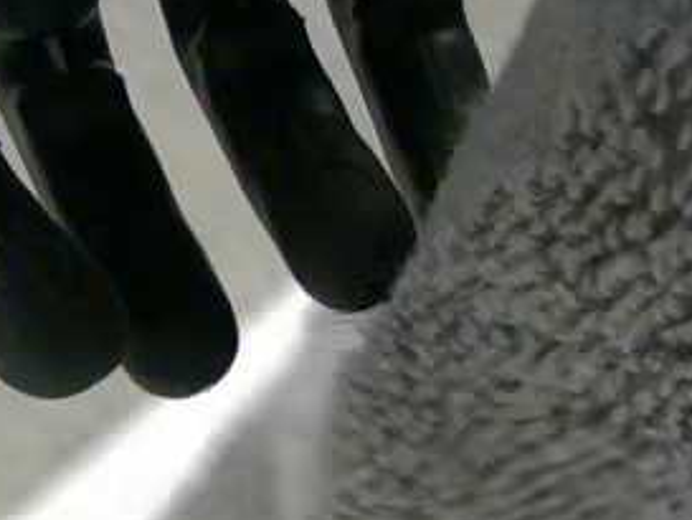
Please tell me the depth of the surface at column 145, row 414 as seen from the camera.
60.3 cm

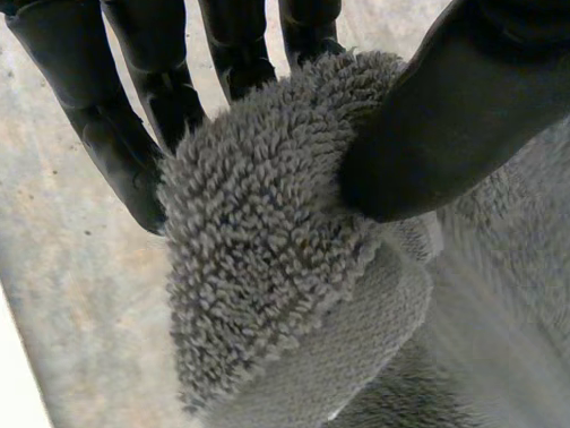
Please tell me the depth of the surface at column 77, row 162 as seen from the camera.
58.0 cm

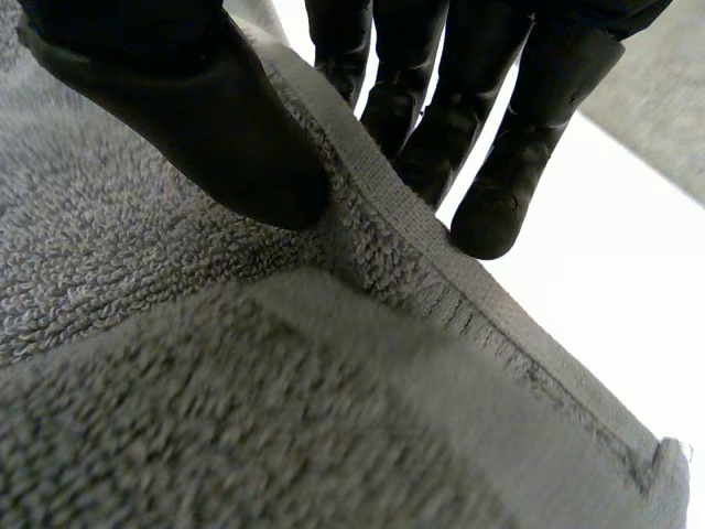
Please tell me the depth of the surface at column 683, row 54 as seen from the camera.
44.9 cm

